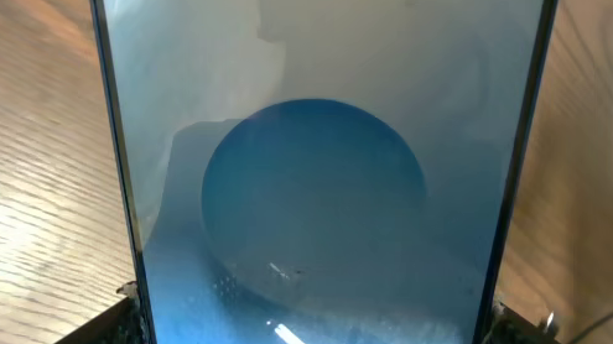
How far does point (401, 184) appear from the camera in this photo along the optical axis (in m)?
0.077

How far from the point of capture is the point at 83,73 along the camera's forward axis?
20.6cm

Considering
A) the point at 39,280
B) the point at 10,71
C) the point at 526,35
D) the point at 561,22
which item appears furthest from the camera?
the point at 561,22

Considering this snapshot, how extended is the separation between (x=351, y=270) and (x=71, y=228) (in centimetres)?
19.1

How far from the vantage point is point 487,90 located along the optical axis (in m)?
0.070

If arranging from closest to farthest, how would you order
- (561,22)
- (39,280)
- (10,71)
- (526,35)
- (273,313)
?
(526,35) < (273,313) < (10,71) < (39,280) < (561,22)

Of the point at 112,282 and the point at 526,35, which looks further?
the point at 112,282

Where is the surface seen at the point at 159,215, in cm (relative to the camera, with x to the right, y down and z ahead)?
(-3.0, 0.9, 8.2)

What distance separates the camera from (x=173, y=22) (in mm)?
70

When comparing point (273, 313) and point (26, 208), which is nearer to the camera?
point (273, 313)

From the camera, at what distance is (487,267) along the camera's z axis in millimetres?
81

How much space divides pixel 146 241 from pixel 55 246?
0.169m

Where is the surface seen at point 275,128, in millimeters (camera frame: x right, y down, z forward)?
(-6, -8, 75)

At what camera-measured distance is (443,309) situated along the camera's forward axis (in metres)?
0.084

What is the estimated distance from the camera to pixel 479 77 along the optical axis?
0.227 ft

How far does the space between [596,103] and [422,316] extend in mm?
369

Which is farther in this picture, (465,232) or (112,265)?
(112,265)

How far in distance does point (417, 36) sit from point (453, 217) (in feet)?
0.114

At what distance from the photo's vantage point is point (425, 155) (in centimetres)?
7.4

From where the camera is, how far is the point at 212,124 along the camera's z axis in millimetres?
75

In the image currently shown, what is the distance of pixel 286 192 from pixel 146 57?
0.115 feet

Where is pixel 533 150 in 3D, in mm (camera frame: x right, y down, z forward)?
(192, -18, 335)

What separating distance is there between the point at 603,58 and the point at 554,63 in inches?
2.46
